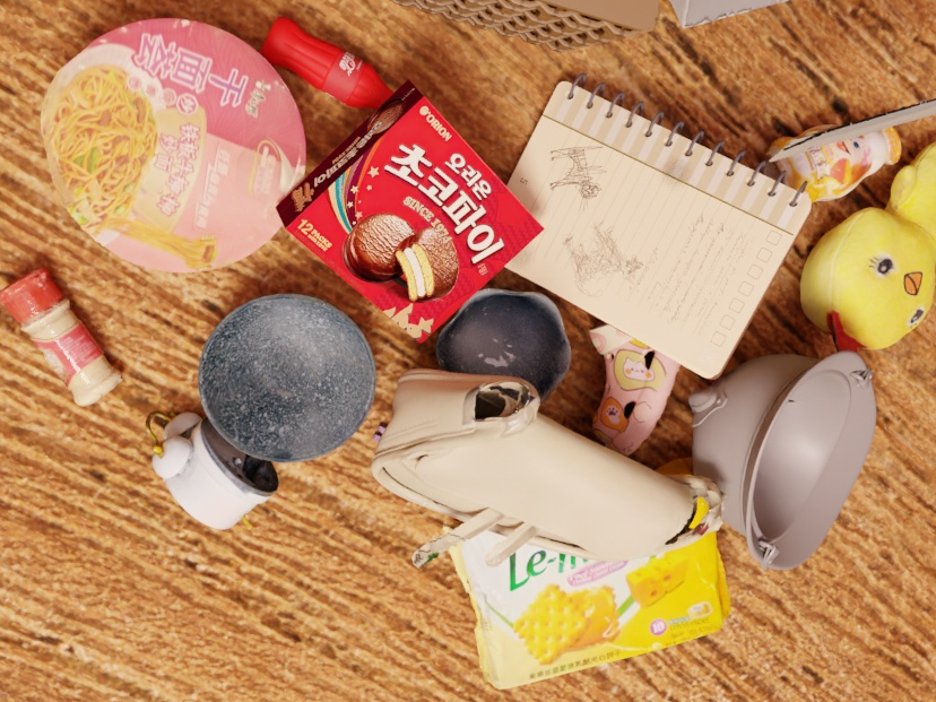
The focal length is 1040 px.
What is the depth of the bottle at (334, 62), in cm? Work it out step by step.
Edges: (267, 34), (386, 100)
Real size ≈ 10.4 cm
Apparent size = √((386 - 267)² + (100 - 34)²) = 136 px
Depth = focal length · real size / apparent size = 1040 · 10.4 / 136 = 79.5 cm
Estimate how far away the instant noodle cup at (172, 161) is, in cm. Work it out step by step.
Edges: (44, 146), (306, 146)
Real size ≈ 19.5 cm
Apparent size = 306 - 44 = 262 px
Depth = focal length · real size / apparent size = 1040 · 19.5 / 262 = 77.4 cm
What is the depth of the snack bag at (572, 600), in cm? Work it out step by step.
Edges: (474, 629), (723, 565)
Real size ≈ 22.7 cm
Apparent size = √((723 - 474)² + (629 - 565)²) = 257 px
Depth = focal length · real size / apparent size = 1040 · 22.7 / 257 = 91.9 cm
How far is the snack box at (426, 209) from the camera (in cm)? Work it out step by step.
Edges: (343, 141), (482, 288)
Real size ≈ 15.1 cm
Apparent size = √((482 - 343)² + (288 - 141)²) = 202 px
Depth = focal length · real size / apparent size = 1040 · 15.1 / 202 = 77.7 cm
